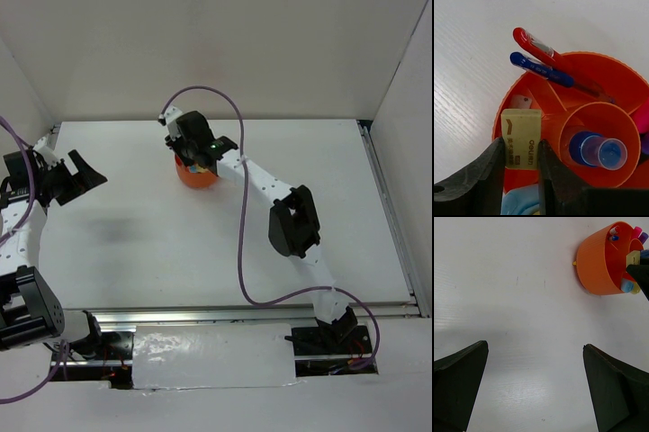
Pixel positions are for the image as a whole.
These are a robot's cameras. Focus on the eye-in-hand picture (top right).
Operator: how wide the tan eraser @ (521, 128) is? Answer in cm. Tell me briefly.
Robot: It's about 2.0cm across.
Operator: ok so the red pen @ (539, 46) and the orange pot @ (621, 65), which one is further away from the camera in this shot
Tell me briefly.
Robot: The orange pot is the farther one.
Operator: which is nearer, the blue pen @ (541, 69) or the blue-capped bottle @ (598, 150)
Tell me briefly.
Robot: It's the blue-capped bottle.
Operator: Tell me how long the tan eraser @ (521, 128) is, end to end. Answer in cm. Tell me briefly.
Robot: 3.4cm, roughly.
Operator: Please report the distance between the lens and the blue strip @ (520, 203). Answer in cm. Tell me briefly.
Robot: Roughly 16.2cm.
